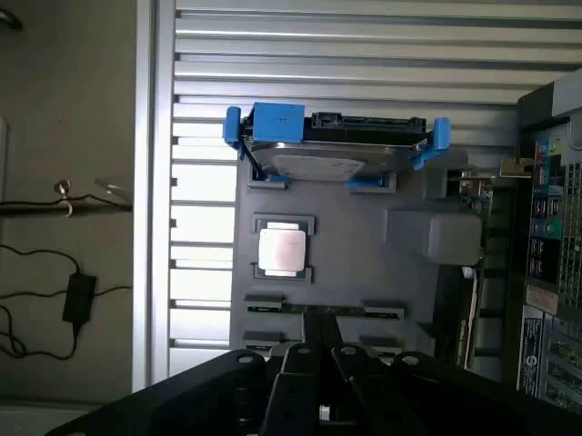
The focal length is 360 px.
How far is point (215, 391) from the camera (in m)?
0.091
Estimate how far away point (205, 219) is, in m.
0.350
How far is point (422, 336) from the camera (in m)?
0.324
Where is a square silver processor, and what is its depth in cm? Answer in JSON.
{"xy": [282, 245], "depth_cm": 32.7}
